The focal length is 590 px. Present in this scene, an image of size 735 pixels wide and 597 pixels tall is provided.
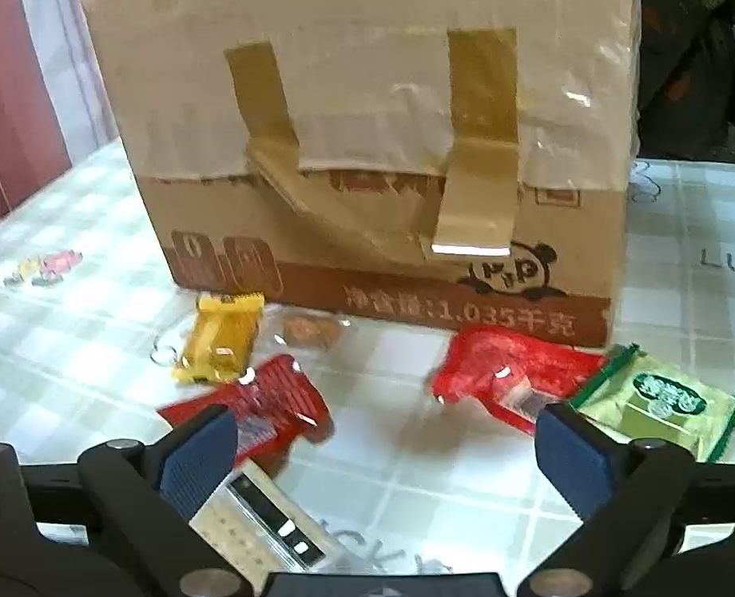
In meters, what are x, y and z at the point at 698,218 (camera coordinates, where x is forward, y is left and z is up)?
(0.366, -0.230, 0.053)

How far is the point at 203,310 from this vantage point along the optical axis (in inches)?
14.23

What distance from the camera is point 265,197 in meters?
0.31

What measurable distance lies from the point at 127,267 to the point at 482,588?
1.423 ft

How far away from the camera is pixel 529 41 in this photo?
0.678ft

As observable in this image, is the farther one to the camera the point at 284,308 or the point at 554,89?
the point at 284,308

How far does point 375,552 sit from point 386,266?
5.72 inches

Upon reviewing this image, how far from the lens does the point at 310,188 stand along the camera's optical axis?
295mm

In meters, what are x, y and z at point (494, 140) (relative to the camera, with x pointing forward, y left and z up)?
(0.238, -0.053, 0.066)

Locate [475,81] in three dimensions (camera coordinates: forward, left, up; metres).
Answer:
(0.225, -0.043, 0.087)

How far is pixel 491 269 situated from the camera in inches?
11.13

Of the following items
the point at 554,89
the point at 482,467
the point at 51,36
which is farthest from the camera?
the point at 51,36

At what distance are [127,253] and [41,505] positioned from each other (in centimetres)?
40.7

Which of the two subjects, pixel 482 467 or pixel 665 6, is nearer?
pixel 482 467

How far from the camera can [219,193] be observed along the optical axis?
12.70 inches

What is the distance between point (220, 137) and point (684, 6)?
114.3 cm

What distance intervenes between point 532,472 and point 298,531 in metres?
0.10

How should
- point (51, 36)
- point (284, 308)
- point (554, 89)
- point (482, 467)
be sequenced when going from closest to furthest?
1. point (554, 89)
2. point (482, 467)
3. point (284, 308)
4. point (51, 36)

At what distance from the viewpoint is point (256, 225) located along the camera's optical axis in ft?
1.07

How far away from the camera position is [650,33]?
113.6cm

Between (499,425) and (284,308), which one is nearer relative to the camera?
(499,425)

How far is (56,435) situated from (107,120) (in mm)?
542

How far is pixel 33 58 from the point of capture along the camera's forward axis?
0.59 meters
